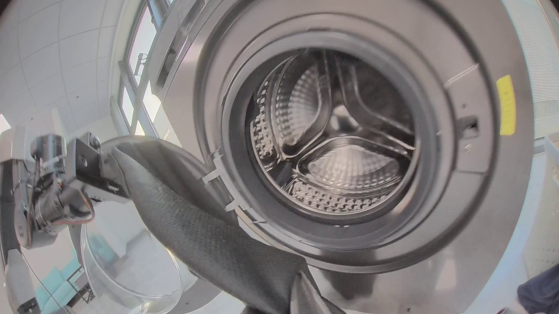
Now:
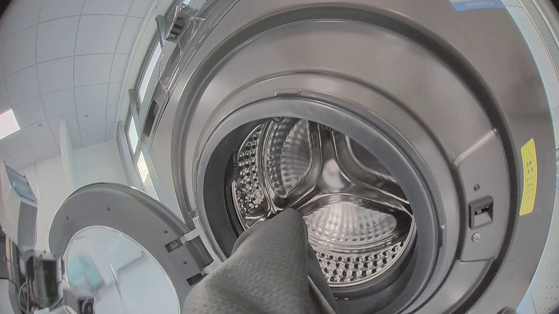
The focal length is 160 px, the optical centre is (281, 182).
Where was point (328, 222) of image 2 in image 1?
[335, 168]
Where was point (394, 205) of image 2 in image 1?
[397, 150]
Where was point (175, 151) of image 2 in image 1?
[195, 96]
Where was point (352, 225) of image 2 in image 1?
[357, 170]
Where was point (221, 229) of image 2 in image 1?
[242, 167]
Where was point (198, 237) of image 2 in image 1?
[219, 177]
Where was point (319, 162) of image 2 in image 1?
[328, 108]
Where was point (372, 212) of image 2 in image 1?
[377, 156]
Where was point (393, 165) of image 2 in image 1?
[400, 81]
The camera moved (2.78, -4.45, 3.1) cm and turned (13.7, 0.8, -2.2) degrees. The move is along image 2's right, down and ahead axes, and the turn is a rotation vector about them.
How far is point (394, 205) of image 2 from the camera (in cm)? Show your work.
In image 1: (397, 150)
Lens distortion: too large to triangulate
Depth by eye ≈ 35.3 cm
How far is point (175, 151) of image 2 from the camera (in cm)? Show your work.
In image 1: (195, 96)
Lens distortion: too large to triangulate
Depth by eye ≈ 24.0 cm
